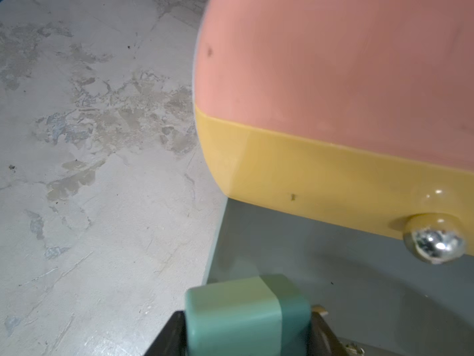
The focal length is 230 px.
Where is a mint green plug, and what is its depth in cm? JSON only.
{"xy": [243, 333], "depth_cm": 8.0}
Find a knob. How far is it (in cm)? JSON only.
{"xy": [434, 239], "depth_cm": 9.8}
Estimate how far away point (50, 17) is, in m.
0.360
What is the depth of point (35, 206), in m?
0.265
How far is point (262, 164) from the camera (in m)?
0.095
